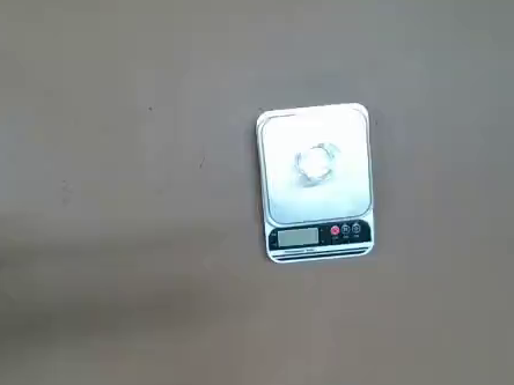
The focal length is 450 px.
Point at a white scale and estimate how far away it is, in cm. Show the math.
Location: (313, 148)
Edge pixels: (311, 108), (323, 257)
Span in pixels = √((323 - 311)² + (257 - 108)²) = 149 px
Actual span ≈ 20.0 cm
Depth = focal length × actual span / span in pixels = 450 × 20.0 / 149 = 60.4 cm
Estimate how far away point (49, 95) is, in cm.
59.6
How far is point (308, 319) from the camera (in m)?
0.647
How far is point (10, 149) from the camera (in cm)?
60.8
